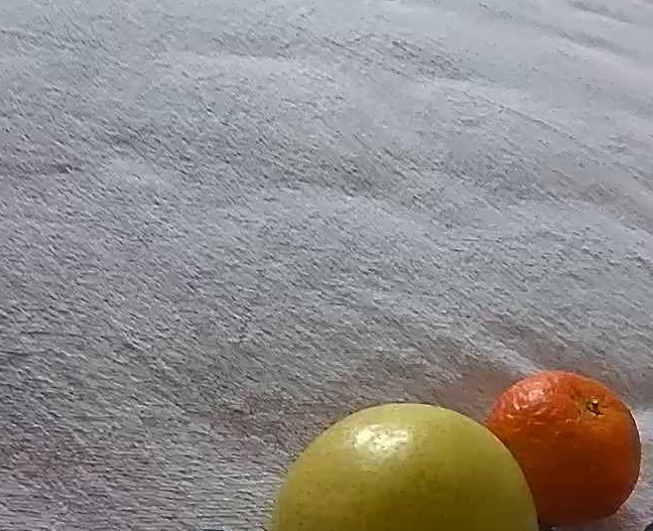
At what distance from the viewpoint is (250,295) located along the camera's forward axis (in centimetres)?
23.8

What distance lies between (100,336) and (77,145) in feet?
0.335

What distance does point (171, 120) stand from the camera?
306mm

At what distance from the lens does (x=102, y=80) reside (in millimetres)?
321

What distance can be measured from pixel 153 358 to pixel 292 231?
77 mm

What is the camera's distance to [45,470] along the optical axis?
0.175 metres

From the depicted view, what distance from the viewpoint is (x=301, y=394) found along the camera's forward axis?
0.700 feet

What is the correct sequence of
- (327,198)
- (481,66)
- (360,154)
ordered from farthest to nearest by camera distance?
(481,66) → (360,154) → (327,198)

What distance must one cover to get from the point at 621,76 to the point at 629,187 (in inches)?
7.28

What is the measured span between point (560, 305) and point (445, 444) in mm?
155

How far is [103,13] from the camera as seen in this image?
1.229 ft

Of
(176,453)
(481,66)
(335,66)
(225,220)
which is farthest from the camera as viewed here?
(481,66)

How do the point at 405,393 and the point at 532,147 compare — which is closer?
the point at 405,393

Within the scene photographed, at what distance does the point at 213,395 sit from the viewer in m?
0.206

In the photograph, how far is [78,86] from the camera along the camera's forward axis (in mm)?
312

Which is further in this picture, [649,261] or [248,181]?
[649,261]

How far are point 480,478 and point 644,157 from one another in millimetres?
333

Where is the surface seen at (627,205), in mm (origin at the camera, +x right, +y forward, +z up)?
(150, 351, 33)

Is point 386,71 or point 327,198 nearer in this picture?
point 327,198

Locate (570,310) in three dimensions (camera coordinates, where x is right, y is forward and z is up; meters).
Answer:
(0.092, 0.271, -0.016)

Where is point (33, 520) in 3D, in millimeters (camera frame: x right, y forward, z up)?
(-73, 164, -60)

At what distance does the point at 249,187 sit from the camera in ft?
0.925

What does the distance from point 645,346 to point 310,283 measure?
13.2cm
